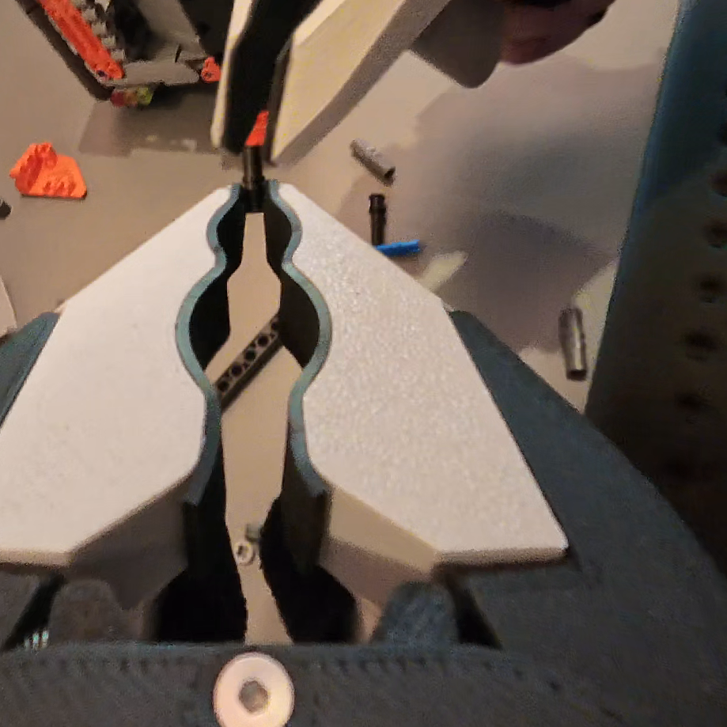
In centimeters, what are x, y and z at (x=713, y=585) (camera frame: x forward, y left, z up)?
(7.2, -3.2, -1.9)

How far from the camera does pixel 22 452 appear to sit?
0.231ft

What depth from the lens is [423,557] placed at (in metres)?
0.069

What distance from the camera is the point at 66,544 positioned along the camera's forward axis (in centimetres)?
6.4

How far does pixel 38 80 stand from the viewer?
32.0cm

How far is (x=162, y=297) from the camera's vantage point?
93 mm

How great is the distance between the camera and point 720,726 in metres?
0.062

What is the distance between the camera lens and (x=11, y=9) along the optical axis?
34.0 cm

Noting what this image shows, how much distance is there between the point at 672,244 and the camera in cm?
24.6

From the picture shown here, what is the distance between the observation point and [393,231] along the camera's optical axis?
0.275 m

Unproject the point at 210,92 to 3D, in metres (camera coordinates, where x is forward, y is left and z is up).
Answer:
(0.306, 0.081, 0.144)
